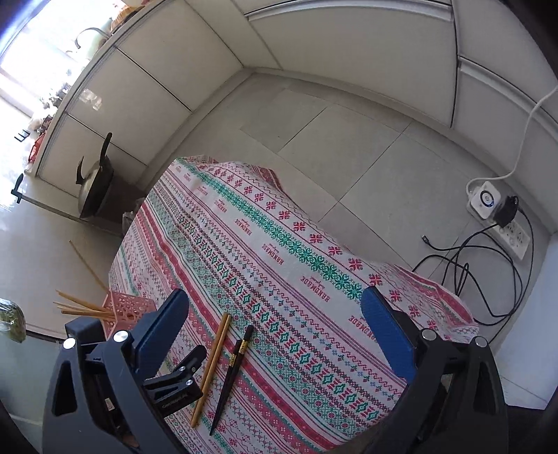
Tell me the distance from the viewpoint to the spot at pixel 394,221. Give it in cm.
Approximately 45.2 cm.

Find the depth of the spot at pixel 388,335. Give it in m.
The camera is 0.078 m from the spot at pixel 388,335.

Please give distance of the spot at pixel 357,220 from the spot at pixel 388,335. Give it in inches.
I'd say 17.9 in.

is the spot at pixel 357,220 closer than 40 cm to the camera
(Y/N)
N

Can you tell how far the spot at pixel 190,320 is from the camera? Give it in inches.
I'd estimate 12.0 in.

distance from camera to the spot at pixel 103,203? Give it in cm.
Looks like 75.6 cm.

